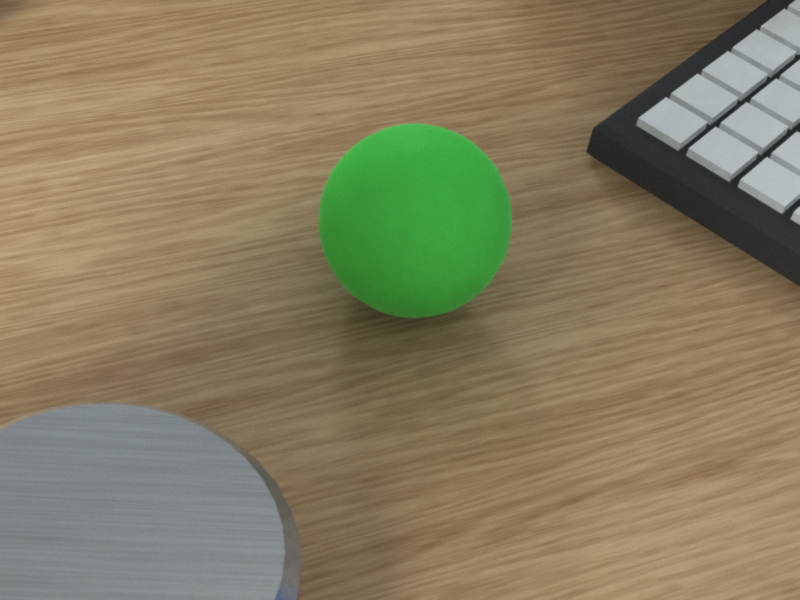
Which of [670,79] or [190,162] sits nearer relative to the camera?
[190,162]

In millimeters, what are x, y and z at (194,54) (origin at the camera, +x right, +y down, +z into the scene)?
(-67, -80, 506)

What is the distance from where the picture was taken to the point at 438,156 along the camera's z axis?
15.96 inches

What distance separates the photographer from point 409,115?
1.639 ft

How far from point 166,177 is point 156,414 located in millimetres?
126

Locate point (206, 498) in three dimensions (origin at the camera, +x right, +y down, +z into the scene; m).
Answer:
(-0.042, 0.043, 0.341)

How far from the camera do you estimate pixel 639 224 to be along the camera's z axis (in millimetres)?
478

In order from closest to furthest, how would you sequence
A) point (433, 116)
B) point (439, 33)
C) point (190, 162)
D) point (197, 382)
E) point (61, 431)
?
point (61, 431) → point (197, 382) → point (190, 162) → point (433, 116) → point (439, 33)

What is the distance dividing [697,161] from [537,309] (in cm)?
7.7

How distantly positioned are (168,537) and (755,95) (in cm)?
26.5

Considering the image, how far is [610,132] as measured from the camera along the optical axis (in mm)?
486

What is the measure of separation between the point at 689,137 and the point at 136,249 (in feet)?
0.571

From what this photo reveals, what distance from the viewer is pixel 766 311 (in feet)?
1.505

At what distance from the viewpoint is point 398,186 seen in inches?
15.78

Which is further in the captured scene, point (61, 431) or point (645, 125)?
point (645, 125)

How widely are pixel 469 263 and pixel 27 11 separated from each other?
7.61 inches

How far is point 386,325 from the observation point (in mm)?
433

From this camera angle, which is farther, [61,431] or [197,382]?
[197,382]

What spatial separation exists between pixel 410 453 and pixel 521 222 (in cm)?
9.9

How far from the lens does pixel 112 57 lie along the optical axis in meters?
0.499

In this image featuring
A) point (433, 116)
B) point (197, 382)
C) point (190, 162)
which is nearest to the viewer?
point (197, 382)

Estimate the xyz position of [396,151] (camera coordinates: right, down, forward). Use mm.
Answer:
(-1, -39, 406)

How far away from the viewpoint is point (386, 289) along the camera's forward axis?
1.341 feet
